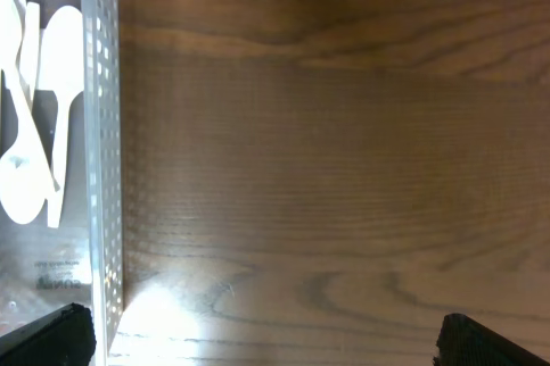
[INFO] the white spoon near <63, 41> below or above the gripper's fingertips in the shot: above
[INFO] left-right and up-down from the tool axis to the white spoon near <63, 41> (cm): 15 to the left; 7 up
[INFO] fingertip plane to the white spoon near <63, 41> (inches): 9
